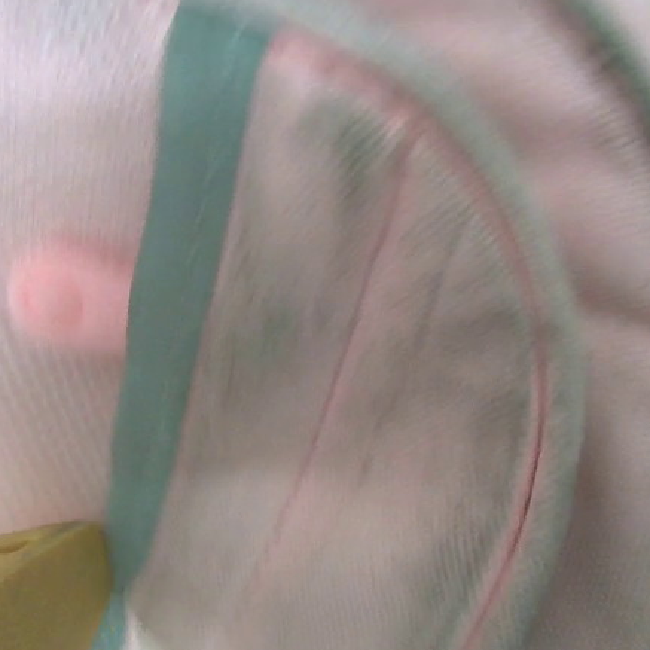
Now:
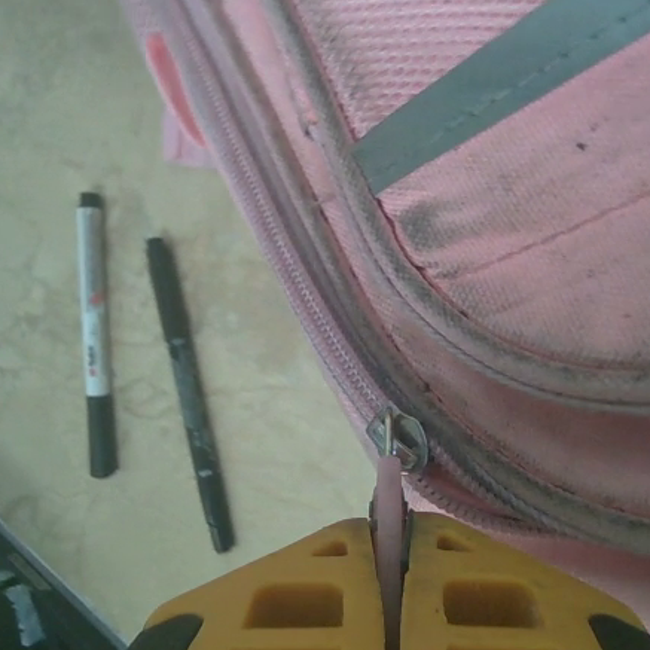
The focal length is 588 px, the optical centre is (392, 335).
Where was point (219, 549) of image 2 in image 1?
out of view
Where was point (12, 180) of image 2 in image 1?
out of view
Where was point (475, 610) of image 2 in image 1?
on the gripper
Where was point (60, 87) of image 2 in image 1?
out of view
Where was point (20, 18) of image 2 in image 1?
out of view
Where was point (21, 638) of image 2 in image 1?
out of view
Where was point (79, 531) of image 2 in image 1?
out of view
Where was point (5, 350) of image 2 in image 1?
out of view
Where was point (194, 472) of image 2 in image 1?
out of view
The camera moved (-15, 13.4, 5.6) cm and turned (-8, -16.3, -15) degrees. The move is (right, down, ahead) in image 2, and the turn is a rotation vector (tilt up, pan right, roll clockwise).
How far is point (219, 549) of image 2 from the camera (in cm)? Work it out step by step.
Match in image 1: out of view, so can't triangulate
Depth: about 25.1 cm
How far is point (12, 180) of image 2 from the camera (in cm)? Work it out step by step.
Match in image 1: out of view, so can't triangulate
Depth: about 34.4 cm
